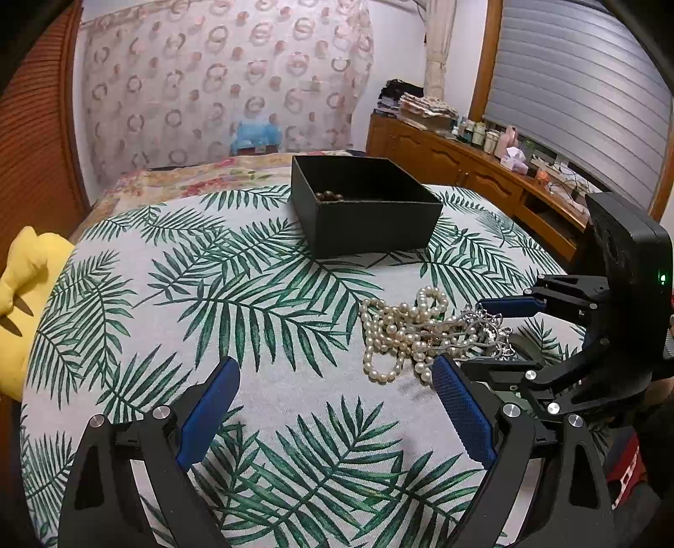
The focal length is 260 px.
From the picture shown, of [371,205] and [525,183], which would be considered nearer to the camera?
[371,205]

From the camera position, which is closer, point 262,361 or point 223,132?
point 262,361

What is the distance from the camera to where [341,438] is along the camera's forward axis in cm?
12.8

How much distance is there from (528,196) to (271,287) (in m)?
1.321

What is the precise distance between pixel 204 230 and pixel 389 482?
0.895 ft

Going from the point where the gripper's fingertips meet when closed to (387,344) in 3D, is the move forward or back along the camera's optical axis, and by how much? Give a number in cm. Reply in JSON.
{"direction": "forward", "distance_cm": 4.2}

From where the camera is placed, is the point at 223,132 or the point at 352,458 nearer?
the point at 352,458

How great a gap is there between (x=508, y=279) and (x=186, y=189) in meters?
1.175

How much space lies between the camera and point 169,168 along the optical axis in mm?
1065

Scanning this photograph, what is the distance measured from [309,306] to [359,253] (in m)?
0.082

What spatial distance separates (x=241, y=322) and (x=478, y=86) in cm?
212.9

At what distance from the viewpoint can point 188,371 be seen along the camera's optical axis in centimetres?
14.0

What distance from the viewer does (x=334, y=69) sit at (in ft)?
4.867

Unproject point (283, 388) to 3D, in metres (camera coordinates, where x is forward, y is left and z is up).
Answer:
(0.145, 0.032, -0.060)

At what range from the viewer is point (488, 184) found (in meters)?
1.131

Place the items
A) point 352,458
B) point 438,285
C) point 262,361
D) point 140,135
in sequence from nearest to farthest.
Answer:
1. point 352,458
2. point 262,361
3. point 438,285
4. point 140,135

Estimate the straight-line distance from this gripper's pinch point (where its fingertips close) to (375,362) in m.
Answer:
0.046

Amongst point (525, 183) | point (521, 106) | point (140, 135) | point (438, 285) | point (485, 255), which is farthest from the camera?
point (140, 135)

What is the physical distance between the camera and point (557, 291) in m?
0.161

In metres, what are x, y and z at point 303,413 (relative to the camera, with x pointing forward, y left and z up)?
(0.136, 0.019, -0.072)

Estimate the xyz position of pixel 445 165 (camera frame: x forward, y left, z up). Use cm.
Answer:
(137.7, -66.7, 75.5)

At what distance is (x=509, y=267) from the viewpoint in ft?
0.895

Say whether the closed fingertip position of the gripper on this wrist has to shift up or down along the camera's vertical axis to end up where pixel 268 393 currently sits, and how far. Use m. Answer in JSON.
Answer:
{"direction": "down", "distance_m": 0.028}

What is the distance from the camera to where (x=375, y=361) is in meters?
0.167

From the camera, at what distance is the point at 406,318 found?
18.1cm

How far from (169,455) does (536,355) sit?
0.263m

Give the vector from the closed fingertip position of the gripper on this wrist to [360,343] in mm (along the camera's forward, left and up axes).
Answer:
(45, -17, -4)
